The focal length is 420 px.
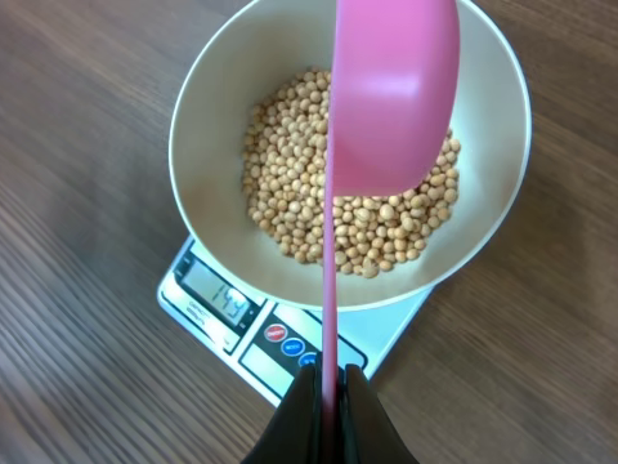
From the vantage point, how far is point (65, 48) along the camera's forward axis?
380mm

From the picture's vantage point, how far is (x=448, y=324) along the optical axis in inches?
10.18

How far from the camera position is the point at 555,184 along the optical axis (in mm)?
258

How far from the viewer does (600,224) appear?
24.7 centimetres

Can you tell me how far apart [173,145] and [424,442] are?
0.223m

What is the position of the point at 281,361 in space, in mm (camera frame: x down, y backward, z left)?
(81, -263, 17)

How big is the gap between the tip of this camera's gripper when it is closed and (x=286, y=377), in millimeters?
176

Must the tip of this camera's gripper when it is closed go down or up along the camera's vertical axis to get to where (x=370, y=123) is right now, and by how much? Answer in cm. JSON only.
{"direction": "up", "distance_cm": 6.1}

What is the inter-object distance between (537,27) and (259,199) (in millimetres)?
227

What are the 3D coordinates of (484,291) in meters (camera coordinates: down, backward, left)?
(0.038, -0.257, -0.111)

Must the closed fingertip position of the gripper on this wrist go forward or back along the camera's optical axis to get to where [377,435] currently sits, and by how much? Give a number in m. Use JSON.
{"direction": "back", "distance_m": 0.033}

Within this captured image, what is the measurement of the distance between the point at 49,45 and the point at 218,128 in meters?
0.258

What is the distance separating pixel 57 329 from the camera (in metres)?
0.327

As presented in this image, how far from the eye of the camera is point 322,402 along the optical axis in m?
0.076

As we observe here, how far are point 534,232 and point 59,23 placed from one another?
0.435 metres

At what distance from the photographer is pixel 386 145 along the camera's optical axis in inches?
4.10

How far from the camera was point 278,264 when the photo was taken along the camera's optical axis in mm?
225

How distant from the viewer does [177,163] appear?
21.1 cm

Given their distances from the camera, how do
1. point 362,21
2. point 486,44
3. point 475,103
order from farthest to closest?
point 475,103 → point 486,44 → point 362,21

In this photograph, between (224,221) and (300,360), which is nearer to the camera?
(224,221)

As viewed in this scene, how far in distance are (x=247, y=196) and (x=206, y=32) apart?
0.581 feet

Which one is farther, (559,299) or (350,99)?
(559,299)

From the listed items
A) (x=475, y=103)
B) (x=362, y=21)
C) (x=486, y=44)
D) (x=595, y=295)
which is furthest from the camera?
(x=595, y=295)

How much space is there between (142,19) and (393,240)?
300 mm

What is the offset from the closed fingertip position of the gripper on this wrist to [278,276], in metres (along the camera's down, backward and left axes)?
(-0.013, -0.114, 0.020)

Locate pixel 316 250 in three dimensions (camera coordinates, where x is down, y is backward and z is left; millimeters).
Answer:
(10, -232, -4)

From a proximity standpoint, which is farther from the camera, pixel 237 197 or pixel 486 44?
pixel 237 197
